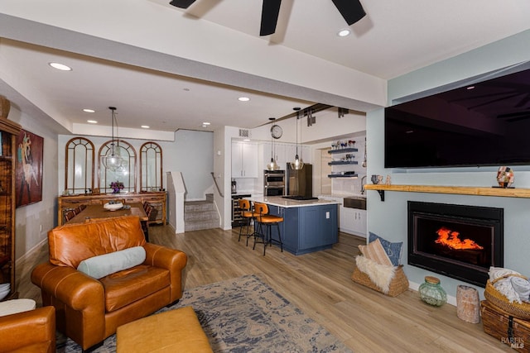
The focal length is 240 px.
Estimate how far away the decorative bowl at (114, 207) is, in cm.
429.3
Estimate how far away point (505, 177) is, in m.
2.232
